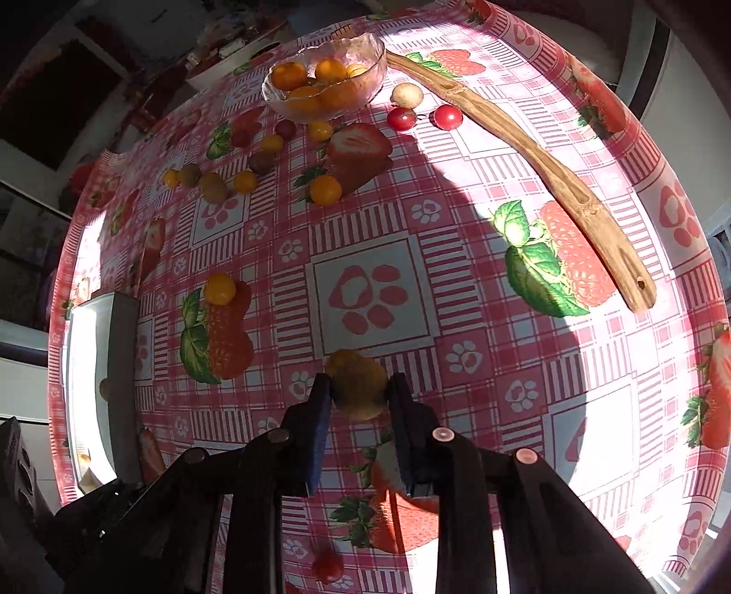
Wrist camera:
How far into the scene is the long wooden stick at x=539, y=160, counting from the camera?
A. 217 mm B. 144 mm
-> B
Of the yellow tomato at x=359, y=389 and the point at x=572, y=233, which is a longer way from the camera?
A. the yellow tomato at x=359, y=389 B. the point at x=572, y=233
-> B
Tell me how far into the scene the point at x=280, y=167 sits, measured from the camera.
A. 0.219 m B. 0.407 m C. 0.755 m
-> A
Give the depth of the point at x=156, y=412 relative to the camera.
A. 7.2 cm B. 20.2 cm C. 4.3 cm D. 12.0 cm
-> B
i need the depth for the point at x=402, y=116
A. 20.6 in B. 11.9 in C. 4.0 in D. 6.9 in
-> D
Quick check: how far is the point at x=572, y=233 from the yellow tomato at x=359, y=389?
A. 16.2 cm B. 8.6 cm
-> A
